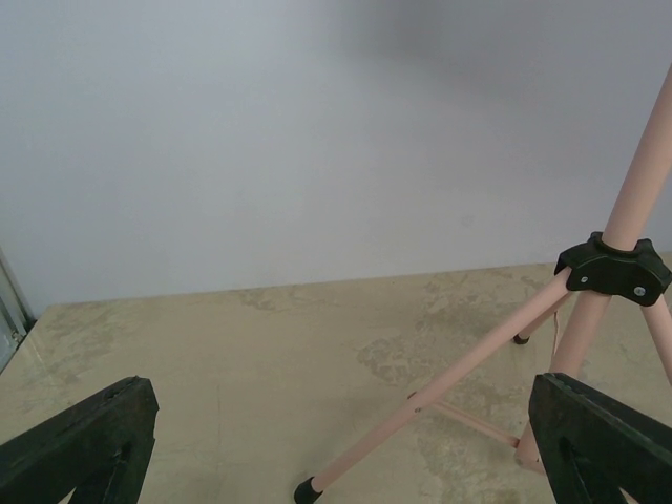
[request] How far does the point at (292, 19) lie from the point of view of this shot? In centimeters, please.
[reply] roughly 47.3 centimetres
[request] Between the point at (38, 484) and the point at (170, 402), which is nearer the lens?
[reply] the point at (38, 484)
[request] So how far away from us is the point at (162, 174) in this picture? In centimeters, please.
[reply] roughly 54.2 centimetres
[request] Of the point at (624, 104) and the point at (646, 480), which is a longer way from the camera?
[reply] the point at (624, 104)
[request] The point at (175, 338) is how far from the camera? In centimeters, please.
[reply] roughly 56.0 centimetres
[request] what's the real distance the point at (292, 19) to the point at (646, 480)
In centimeters, please.
[reply] roughly 52.2 centimetres
[request] How far is the point at (38, 484) located from the point at (624, 104)? In centimeters, please.
[reply] roughly 76.2 centimetres
